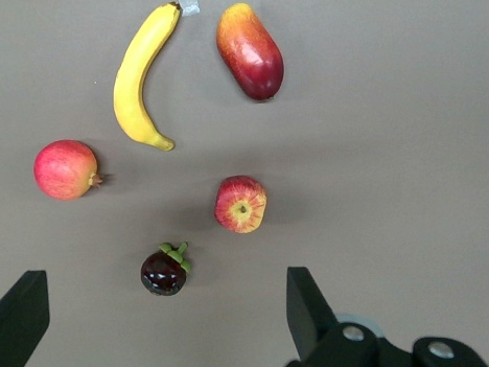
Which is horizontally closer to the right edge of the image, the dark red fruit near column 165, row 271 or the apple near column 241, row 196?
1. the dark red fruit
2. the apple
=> 2
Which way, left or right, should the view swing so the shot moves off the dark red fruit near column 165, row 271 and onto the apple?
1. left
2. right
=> 2
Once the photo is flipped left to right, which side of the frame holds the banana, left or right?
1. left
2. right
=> 2
